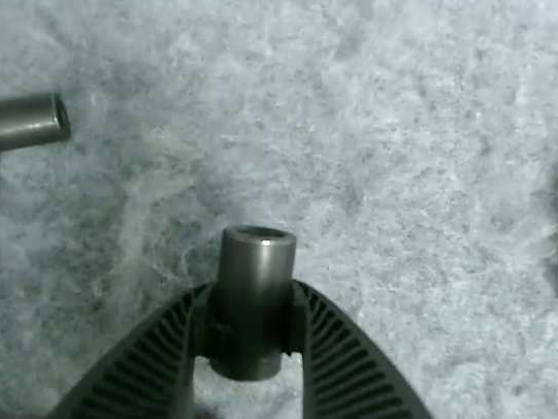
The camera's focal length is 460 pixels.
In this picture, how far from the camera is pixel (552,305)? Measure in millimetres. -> 176 mm
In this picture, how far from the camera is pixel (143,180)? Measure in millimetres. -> 171 mm
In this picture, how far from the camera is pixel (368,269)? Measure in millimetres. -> 170 mm
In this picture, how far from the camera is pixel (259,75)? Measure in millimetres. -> 193 mm
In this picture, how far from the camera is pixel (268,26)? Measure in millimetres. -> 202 mm
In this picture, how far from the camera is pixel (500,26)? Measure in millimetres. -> 220 mm
